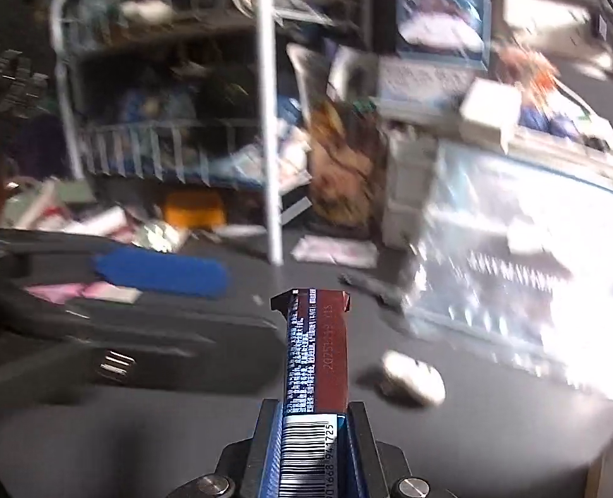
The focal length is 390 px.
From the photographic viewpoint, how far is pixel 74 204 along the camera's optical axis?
1.312 feet

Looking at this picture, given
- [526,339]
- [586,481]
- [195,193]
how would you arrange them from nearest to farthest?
[586,481] < [526,339] < [195,193]

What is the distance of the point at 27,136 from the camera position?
0.52 m

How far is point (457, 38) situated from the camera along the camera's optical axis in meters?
0.32

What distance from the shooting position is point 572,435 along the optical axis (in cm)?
20.3

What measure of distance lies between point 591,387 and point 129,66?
0.67 meters

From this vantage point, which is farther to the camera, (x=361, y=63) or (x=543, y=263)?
(x=361, y=63)

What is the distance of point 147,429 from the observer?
0.22m

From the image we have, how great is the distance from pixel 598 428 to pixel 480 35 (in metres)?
0.36

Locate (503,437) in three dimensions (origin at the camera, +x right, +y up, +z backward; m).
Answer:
(0.131, -0.118, -0.209)

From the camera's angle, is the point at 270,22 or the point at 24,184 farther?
the point at 24,184

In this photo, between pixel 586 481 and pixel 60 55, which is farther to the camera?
pixel 60 55

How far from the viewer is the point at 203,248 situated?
42.5cm

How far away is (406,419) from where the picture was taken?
0.743 feet

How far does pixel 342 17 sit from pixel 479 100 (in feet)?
0.81

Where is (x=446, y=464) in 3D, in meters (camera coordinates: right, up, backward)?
(0.085, -0.126, -0.195)

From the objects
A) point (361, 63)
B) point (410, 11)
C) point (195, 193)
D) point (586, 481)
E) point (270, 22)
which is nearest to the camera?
point (586, 481)

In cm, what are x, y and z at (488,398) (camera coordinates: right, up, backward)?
(13.0, -10.1, -23.9)

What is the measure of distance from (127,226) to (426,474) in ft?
1.30

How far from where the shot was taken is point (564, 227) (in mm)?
260

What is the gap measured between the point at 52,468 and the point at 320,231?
1.195ft

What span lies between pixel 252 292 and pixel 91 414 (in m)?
0.18

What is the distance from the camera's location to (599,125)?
14.50 inches
